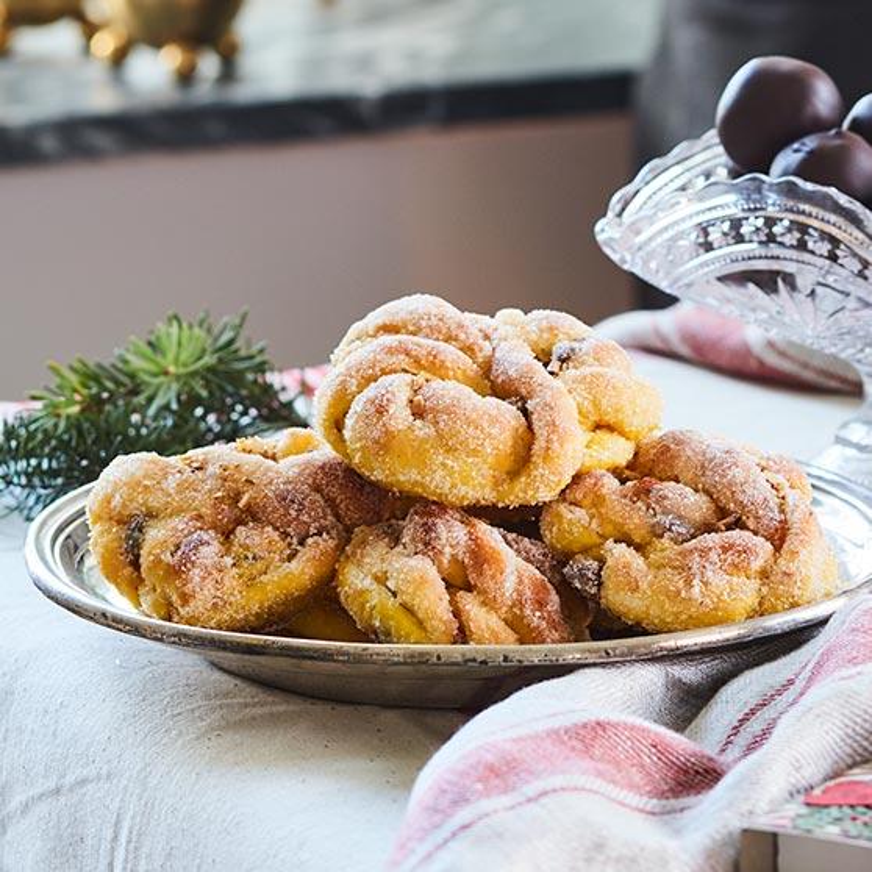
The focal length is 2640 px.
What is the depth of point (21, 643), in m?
0.835
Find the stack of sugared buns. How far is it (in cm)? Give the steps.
Position in the image: (464, 502)
Edges: (89, 508), (808, 496)
Size in the image = √((808 − 89)² + (508 − 496)²) = 719 px
Actual size ≈ 20.9 cm
Depth = focal length × actual size / size in the image = 2640 × 20.9 / 719 = 76.7 cm
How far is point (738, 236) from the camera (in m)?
0.969
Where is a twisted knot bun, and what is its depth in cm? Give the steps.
Position in the image: (480, 402)
Edges: (318, 396), (658, 411)
Size in the image = √((658 − 318)² + (411 − 396)²) = 340 px
Actual size ≈ 10.0 cm
Depth = focal length × actual size / size in the image = 2640 × 10.0 / 340 = 77.6 cm
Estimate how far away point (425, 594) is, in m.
0.744
